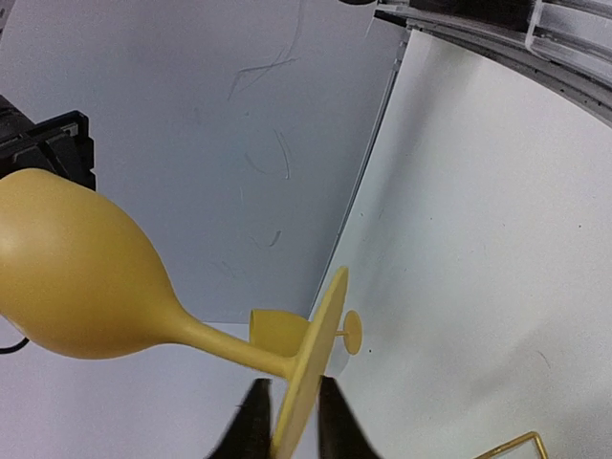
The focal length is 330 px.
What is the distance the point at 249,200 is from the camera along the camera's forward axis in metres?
0.587

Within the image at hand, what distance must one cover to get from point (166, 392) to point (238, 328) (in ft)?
0.835

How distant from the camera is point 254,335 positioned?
1.439 ft

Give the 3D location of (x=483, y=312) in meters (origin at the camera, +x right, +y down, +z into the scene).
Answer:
(0.161, 0.076, 0.244)

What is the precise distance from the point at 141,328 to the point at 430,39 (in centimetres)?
40.8

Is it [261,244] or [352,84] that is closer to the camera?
[352,84]

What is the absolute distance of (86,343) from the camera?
0.293ft

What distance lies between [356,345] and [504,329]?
303mm

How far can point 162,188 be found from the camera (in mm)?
550

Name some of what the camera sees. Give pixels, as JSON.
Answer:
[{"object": "glass", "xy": [76, 287]}]

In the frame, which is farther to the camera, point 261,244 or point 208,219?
point 261,244

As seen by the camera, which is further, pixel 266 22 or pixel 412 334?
pixel 266 22

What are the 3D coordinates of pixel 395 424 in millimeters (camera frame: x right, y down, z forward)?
(125, 255, 349)

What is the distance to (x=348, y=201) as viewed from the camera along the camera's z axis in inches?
24.17

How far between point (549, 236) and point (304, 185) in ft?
1.436

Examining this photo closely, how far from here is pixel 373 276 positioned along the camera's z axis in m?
0.461

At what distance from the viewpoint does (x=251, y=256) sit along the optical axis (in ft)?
2.212

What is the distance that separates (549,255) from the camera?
18.3cm
